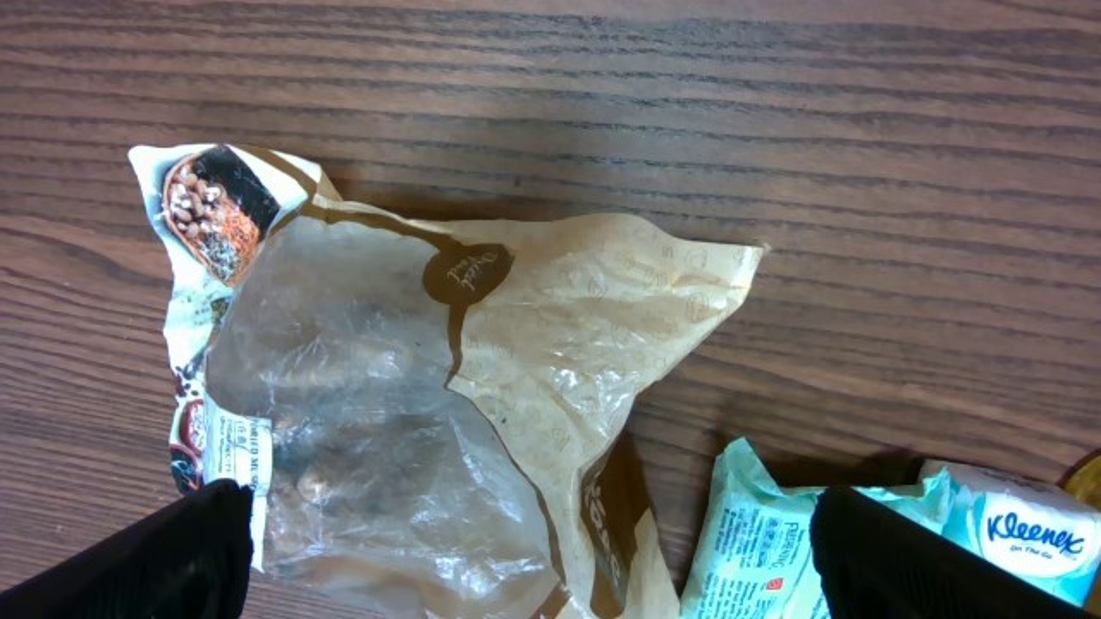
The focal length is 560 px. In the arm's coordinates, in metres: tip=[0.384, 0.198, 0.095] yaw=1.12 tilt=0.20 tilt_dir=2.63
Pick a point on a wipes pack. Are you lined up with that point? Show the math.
Wipes pack: at (1019, 521)
Spot straight below the gripper: (543, 418)
Offset right in the picture ≈ 0.152 m
Offset up in the picture ≈ -0.051 m
Picture right, in the arm's axes = (cos(yaw), sin(yaw)) = (cos(1.12), sin(1.12)) = (0.436, 0.900)
Picture up, in the arm's axes = (-sin(yaw), cos(yaw)) = (-0.900, 0.436)
Move = offset right × picture right + offset up × picture up = 0.152 × (0.436, 0.900) + (-0.051) × (-0.900, 0.436) = (0.112, 0.115) m
Goal = tip + move = (0.384, 0.198) + (0.112, 0.115) = (0.496, 0.313) m
Length of the move = √(0.112² + 0.115²) = 0.161 m
Lined up (within 0.02 m)? 0.161 ≥ 0.02, so no
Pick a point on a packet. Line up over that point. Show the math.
Packet: at (754, 582)
Spot straight below the gripper: (543, 418)
Offset right in the picture ≈ 0.070 m
Offset up in the picture ≈ -0.073 m
Picture right, in the arm's axes = (cos(yaw), sin(yaw)) = (cos(1.12), sin(1.12)) = (0.436, 0.900)
Picture up, in the arm's axes = (-sin(yaw), cos(yaw)) = (-0.900, 0.436)
Move = offset right × picture right + offset up × picture up = 0.070 × (0.436, 0.900) + (-0.073) × (-0.900, 0.436) = (0.096, 0.031) m
Goal = tip + move = (0.384, 0.198) + (0.096, 0.031) = (0.480, 0.229) m
Length of the move = √(0.096² + 0.031²) = 0.101 m
Lined up before the move (within 0.02 m)? 0.101 ≥ 0.02, so no
